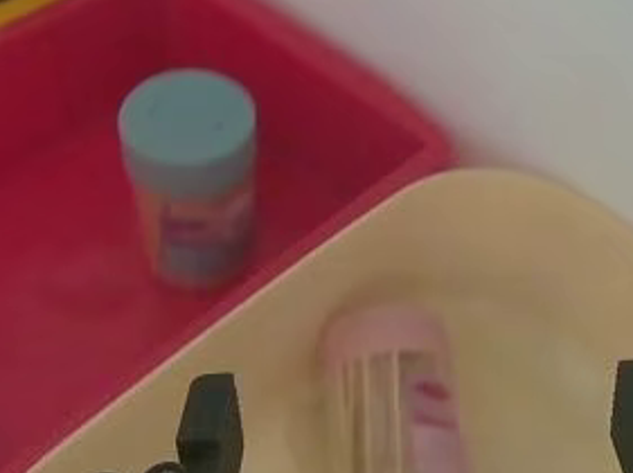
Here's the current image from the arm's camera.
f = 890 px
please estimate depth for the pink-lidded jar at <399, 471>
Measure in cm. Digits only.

28.5

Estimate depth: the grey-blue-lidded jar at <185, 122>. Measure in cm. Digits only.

31.8

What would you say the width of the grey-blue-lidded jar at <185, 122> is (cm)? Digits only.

4.4

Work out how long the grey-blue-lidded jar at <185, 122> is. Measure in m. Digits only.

0.088

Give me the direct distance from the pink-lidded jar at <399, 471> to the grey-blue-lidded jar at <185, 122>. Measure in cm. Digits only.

14.3

